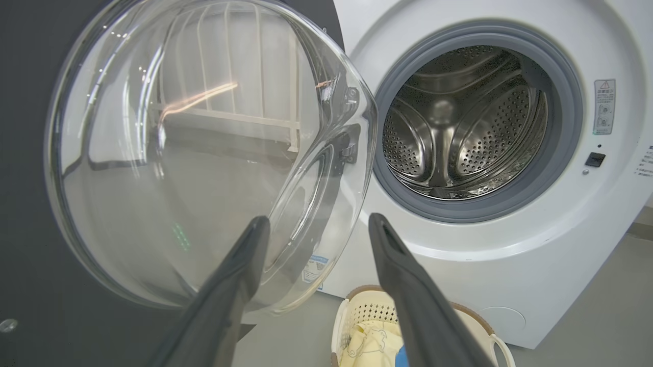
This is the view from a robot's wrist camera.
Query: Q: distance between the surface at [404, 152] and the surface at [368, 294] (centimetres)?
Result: 41.9 centimeters
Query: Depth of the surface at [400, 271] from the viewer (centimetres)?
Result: 7.8 centimeters
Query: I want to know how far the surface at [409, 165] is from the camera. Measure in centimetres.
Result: 75.7 centimeters
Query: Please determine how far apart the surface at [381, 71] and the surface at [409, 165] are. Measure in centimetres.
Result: 42.0 centimeters
